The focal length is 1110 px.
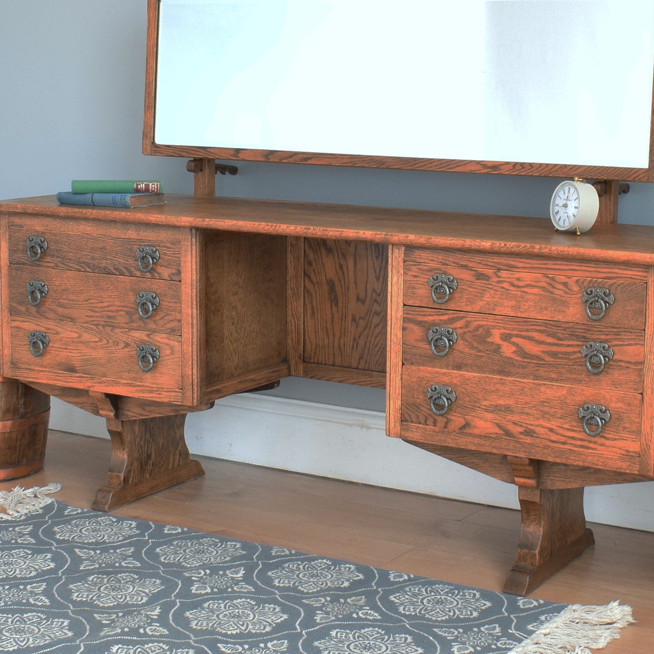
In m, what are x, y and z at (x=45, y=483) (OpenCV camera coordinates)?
(-0.71, 0.39, 2.82)

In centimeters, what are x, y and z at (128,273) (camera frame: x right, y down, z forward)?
(-44, -12, 245)

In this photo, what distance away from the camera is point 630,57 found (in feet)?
7.33

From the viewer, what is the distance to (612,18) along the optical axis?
2244 millimetres

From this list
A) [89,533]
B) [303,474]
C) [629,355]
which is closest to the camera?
[629,355]

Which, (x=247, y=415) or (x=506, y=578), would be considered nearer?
(x=506, y=578)

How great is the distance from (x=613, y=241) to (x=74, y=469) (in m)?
1.59

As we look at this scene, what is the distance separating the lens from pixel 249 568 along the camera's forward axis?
2.26m

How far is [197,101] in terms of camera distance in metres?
2.74

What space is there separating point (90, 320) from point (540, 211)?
105 centimetres

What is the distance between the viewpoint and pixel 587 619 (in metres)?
2.01

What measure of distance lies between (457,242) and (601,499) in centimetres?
84

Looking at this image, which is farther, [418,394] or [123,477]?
[123,477]

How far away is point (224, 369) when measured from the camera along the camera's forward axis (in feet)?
8.35

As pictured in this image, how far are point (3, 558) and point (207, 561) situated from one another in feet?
1.37

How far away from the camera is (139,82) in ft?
10.0

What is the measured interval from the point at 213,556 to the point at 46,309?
71 centimetres

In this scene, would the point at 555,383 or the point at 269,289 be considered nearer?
the point at 555,383

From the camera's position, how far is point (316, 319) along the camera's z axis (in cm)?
273

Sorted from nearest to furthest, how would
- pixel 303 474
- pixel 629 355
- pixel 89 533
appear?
pixel 629 355 < pixel 89 533 < pixel 303 474

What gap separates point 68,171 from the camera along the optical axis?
127 inches

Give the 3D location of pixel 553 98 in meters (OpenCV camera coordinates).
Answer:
(0.48, -0.48, 2.32)

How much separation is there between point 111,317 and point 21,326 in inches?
10.8
